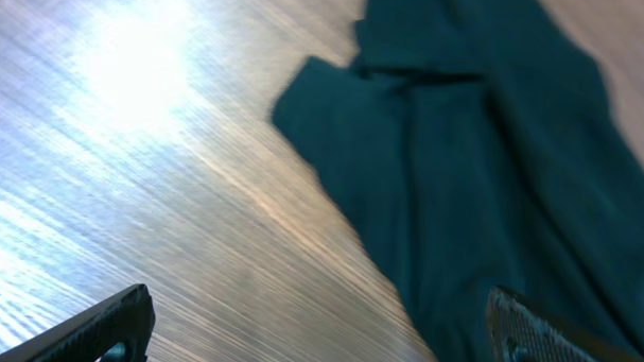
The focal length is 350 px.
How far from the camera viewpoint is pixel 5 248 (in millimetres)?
189

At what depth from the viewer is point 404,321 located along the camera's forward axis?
0.817 ft

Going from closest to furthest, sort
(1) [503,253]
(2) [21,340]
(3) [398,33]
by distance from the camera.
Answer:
(2) [21,340] < (3) [398,33] < (1) [503,253]

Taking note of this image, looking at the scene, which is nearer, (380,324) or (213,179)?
(213,179)

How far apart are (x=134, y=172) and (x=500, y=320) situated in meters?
0.20

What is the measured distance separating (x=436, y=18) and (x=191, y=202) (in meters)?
0.22

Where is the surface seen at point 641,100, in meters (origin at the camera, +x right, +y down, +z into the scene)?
(0.284, -0.072, 0.303)

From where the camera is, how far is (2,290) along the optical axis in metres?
0.19

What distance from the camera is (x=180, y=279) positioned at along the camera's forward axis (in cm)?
21.2

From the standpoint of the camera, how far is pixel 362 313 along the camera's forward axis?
0.790 feet

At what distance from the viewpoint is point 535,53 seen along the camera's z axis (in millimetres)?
275

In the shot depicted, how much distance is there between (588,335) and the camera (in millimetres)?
65

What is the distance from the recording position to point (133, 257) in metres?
0.20

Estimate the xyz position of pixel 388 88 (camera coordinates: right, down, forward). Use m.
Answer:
(0.047, -0.065, 0.243)

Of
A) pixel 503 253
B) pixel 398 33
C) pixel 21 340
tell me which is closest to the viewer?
pixel 21 340

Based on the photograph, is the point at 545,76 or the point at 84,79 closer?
the point at 84,79

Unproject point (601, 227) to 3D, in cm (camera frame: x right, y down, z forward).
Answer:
(23.3, 3.9, 28.4)

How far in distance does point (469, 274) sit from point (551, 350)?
204 mm

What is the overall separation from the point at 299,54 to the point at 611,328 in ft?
1.09

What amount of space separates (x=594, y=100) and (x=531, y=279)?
6.40 inches

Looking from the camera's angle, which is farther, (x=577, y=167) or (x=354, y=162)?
(x=577, y=167)

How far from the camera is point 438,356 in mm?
256

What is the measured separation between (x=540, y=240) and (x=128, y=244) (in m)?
0.30
